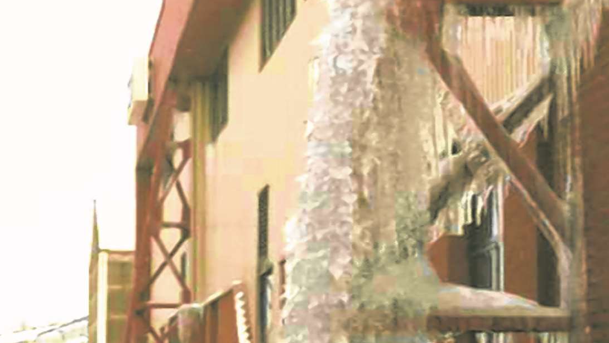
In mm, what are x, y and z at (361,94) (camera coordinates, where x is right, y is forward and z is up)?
(228, 5569, 307)

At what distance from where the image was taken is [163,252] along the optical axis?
61.6 ft

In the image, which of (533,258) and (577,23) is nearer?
(577,23)

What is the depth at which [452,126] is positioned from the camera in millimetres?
5826

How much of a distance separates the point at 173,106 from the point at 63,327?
4998 mm

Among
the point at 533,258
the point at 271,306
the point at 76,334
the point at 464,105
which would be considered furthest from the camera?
the point at 76,334

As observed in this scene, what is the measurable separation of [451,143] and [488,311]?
2.99 feet

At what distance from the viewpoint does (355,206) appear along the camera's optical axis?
18.2 ft

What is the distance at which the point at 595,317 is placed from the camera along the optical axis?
5.54 m

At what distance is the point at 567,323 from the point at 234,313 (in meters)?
10.5

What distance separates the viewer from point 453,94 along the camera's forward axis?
17.8ft

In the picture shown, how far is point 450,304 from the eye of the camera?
548 centimetres

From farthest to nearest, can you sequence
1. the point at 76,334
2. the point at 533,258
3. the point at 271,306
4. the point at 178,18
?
the point at 76,334
the point at 178,18
the point at 271,306
the point at 533,258

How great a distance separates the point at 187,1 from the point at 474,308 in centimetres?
1187

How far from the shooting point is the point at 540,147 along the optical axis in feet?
23.2

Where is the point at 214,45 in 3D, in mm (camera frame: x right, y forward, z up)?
(-1160, 18092, 1624)

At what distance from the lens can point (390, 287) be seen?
17.9ft

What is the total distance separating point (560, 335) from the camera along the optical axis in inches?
225

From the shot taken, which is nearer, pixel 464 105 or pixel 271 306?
pixel 464 105

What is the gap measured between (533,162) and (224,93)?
1231cm

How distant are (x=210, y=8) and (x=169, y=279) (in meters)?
5.89

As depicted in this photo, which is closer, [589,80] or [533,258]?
[589,80]

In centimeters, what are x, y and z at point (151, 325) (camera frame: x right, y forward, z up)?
(-223, 2029, -224)
